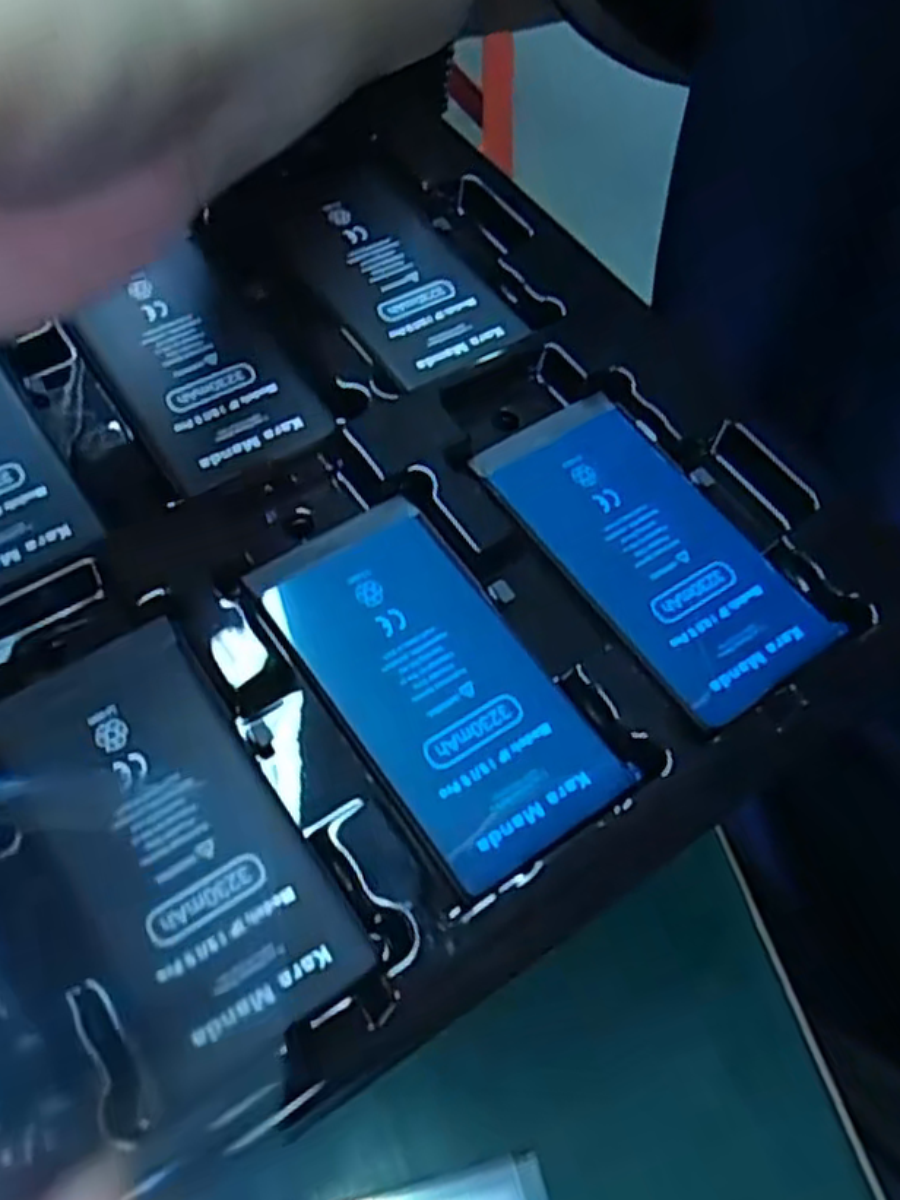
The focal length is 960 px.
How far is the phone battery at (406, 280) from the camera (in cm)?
26.5
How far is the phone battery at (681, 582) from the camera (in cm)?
22.4
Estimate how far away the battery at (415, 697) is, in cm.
20.4
